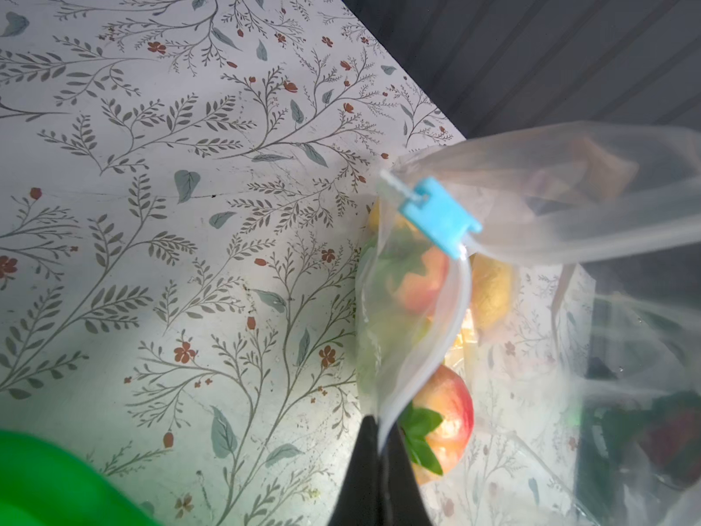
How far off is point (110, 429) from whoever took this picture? 7.7 inches from the camera.
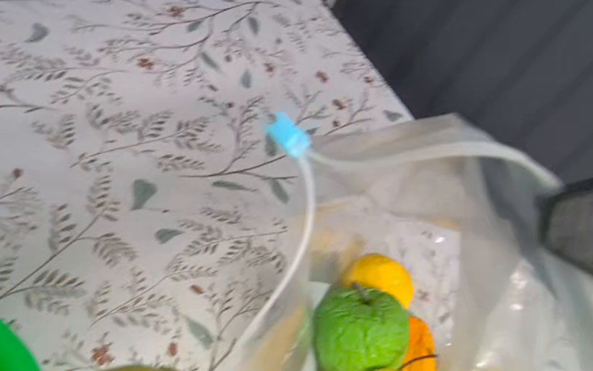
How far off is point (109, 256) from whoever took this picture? 13.8 inches from the camera.
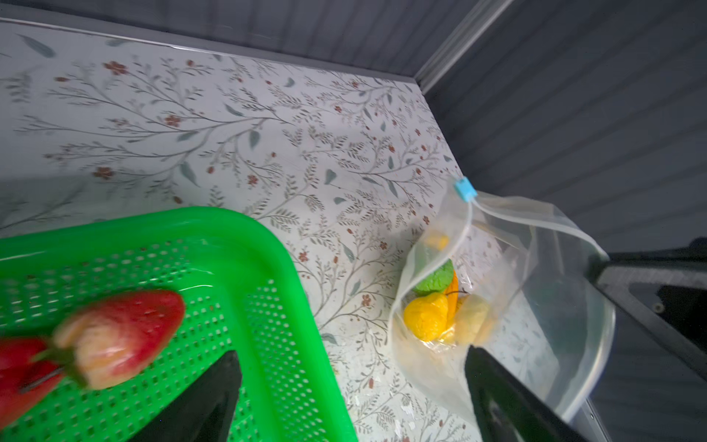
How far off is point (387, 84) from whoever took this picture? 22.8 inches from the camera.
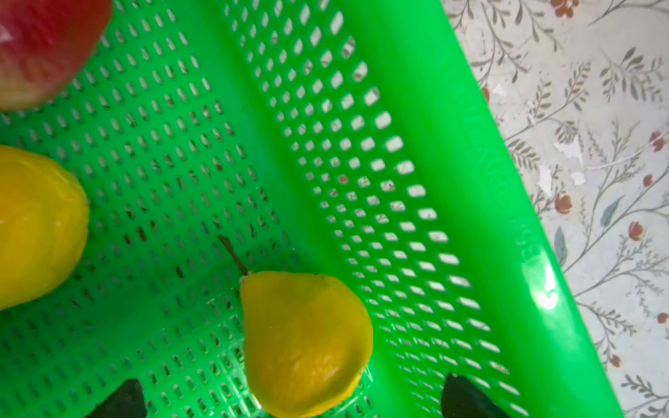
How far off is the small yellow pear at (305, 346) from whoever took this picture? 4.7 inches from the camera.
